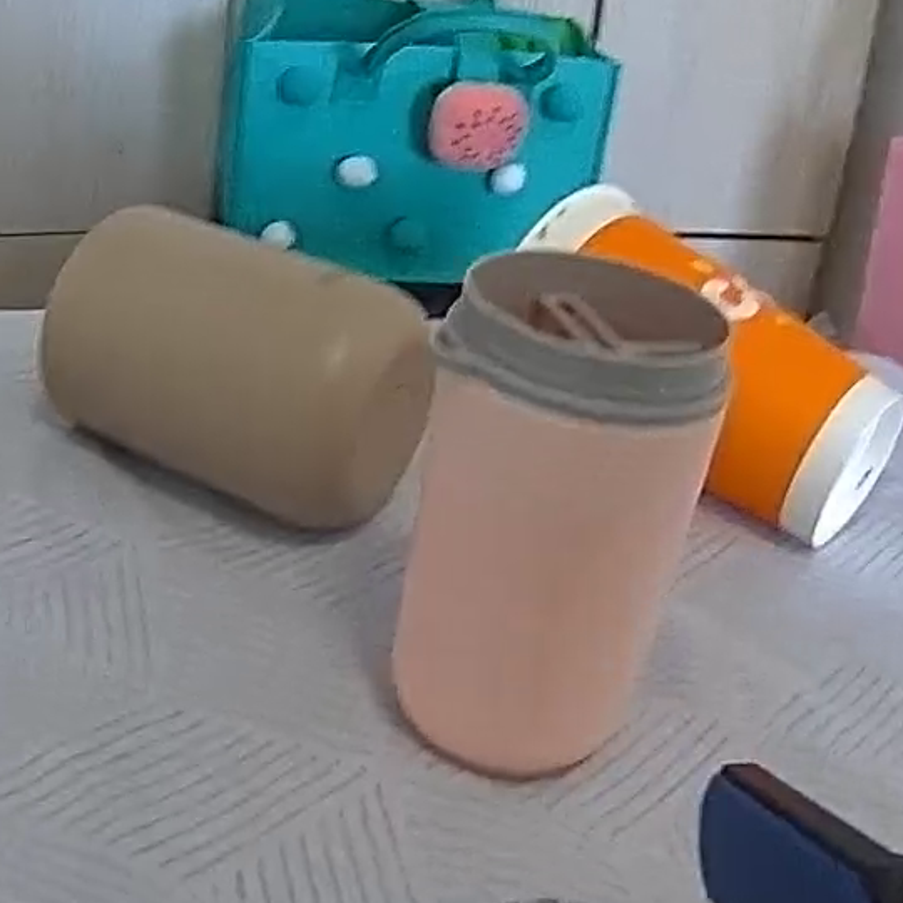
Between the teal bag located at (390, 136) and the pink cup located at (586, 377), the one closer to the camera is the pink cup.
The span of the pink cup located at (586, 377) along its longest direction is 12.0 cm.
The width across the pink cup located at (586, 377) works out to 5.7 cm.
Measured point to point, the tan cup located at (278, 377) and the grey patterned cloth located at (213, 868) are 14.1 cm apart.
